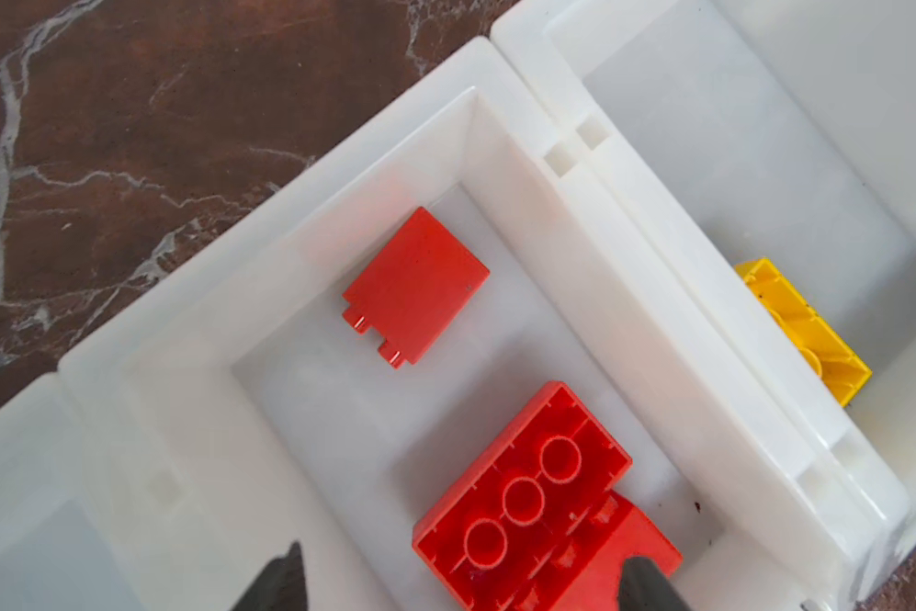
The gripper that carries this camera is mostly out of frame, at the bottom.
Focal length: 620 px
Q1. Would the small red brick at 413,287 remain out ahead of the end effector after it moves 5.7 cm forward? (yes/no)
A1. yes

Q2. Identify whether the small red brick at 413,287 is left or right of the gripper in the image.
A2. left

